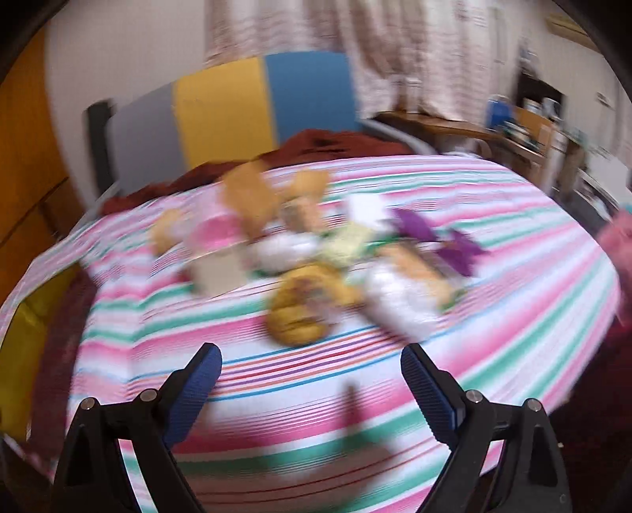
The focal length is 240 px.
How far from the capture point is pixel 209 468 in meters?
0.117

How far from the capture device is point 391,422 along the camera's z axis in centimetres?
13.7

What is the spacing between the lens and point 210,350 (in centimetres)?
10.2

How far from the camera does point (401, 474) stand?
10.9cm

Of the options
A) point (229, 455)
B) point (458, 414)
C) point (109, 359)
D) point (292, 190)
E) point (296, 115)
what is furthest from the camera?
point (296, 115)

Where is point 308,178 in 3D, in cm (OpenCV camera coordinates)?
(-0.3, -15.0, 35.2)

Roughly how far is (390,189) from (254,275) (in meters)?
0.274

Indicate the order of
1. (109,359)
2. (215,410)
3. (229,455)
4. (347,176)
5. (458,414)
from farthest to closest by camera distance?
(347,176) → (109,359) → (215,410) → (229,455) → (458,414)

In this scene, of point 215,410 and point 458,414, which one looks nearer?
point 458,414

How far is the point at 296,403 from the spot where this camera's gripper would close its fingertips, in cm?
5.8

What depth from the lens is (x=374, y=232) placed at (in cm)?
26.9

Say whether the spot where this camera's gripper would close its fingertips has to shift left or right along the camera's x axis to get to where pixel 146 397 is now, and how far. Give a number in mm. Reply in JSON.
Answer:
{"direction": "left", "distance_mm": 59}

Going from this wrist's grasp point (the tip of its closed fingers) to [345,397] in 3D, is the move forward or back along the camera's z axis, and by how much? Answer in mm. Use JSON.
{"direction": "forward", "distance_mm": 24}

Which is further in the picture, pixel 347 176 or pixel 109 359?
pixel 347 176

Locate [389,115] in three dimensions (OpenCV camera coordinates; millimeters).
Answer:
(382, -774, 937)

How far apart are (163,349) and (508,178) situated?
0.764 meters

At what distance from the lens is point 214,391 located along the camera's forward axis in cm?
16.0

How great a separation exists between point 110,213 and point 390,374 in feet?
2.328

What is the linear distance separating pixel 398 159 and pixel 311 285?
0.469 m

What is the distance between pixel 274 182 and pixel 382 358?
364 millimetres

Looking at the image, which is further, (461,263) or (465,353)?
(461,263)

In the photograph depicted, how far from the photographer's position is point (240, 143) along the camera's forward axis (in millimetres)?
845

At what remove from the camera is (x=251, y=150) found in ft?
2.863

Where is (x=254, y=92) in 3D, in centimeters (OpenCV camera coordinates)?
(-22.3, -73.2, 74.5)

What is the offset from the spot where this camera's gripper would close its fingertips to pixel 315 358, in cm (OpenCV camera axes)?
(0.3, 2.6, 4.8)

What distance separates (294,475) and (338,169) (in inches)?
18.81

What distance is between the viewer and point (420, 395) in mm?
84
